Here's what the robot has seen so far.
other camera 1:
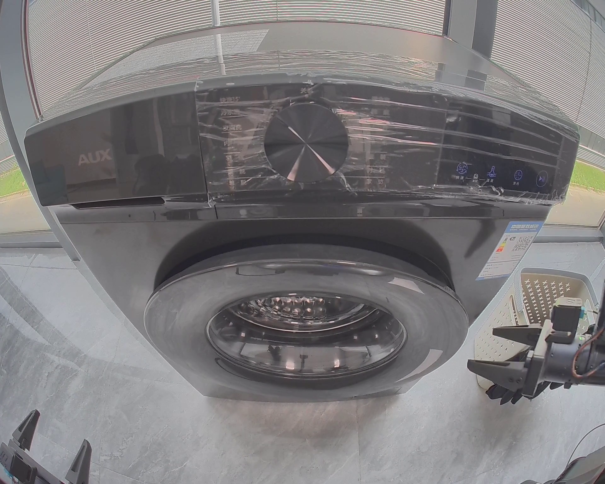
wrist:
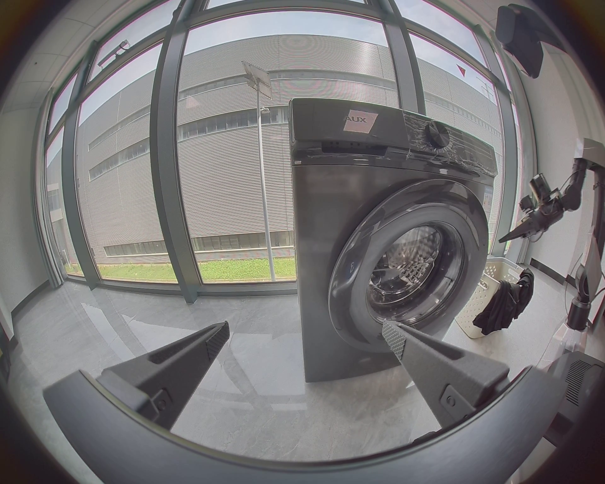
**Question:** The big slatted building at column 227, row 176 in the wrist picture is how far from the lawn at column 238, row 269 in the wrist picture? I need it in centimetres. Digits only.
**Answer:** 60.5

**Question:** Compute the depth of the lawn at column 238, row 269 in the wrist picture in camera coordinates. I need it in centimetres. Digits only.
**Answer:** 107.1

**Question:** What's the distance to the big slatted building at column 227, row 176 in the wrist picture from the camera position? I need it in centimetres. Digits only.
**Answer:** 86.8

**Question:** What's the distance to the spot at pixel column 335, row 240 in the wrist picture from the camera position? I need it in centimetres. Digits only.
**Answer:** 30.6

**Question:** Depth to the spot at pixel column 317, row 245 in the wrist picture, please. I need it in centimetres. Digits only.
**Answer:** 30.8

